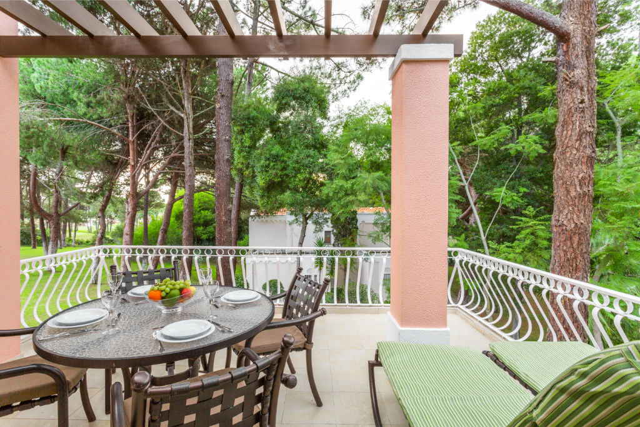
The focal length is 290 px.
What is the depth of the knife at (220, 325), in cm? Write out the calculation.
Edges: (207, 319), (232, 331)
True size across the line of sight ≈ 14.8 cm
Size in pixels = sqrt((232 - 207)^2 + (331 - 319)^2) = 28 px
Distance from the camera = focal length * true size / size in pixels = 290 * 14.8 / 28 = 153.3 cm
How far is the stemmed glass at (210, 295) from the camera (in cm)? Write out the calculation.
Edges: (206, 268), (216, 318)
True size across the line of sight ≈ 33.4 cm
Size in pixels = sqrt((216 - 206)^2 + (318 - 268)^2) = 51 px
Distance from the camera = focal length * true size / size in pixels = 290 * 33.4 / 51 = 189.9 cm
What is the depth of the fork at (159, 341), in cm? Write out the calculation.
Edges: (155, 329), (161, 352)
True size across the line of sight ≈ 10.8 cm
Size in pixels = sqrt((161 - 155)^2 + (352 - 329)^2) = 24 px
Distance from the camera = focal length * true size / size in pixels = 290 * 10.8 / 24 = 130.5 cm
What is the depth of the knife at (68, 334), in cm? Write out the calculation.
Edges: (37, 339), (97, 328)
True size across the line of sight ≈ 30.4 cm
Size in pixels = sqrt((97 - 37)^2 + (339 - 328)^2) = 61 px
Distance from the camera = focal length * true size / size in pixels = 290 * 30.4 / 61 = 144.5 cm
